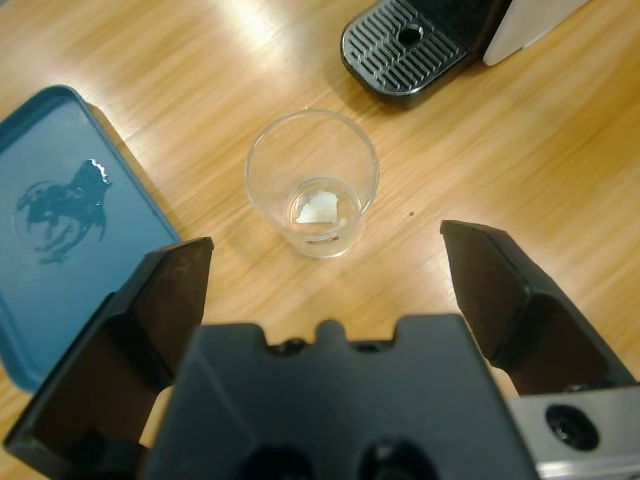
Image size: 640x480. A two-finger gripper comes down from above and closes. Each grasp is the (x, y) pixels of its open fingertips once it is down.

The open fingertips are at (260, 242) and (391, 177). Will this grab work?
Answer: Yes

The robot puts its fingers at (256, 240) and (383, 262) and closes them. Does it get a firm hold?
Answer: No

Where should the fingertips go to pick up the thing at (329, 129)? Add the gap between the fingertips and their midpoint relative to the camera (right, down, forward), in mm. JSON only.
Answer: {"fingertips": [[243, 203], [385, 164]], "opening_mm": 90, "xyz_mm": [-8, -46, 182]}

